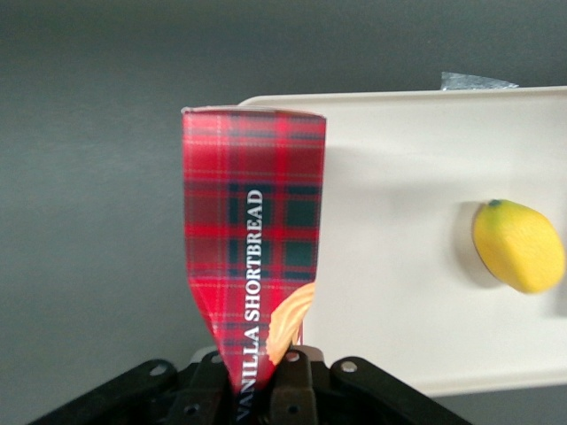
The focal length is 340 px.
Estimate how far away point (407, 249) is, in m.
0.30
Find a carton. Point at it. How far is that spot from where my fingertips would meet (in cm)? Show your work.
Where the fingertips would meet: pixel (260, 327), depth ≈ 16.3 cm
Carton: pixel (262, 376), depth ≈ 10.5 cm
Forward = object depth - fingertip depth = 10.5 - 16.3 = -5.8 cm
Right of the fingertips ≈ 0.5 cm
Down from the fingertips ≈ -0.4 cm
Straight-line distance = √(forward² + right² + down²) = √((-5.8)² + 0.5² + (-0.4)²) = 5.8 cm
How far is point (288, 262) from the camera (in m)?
0.10
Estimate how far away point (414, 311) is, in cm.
31.0
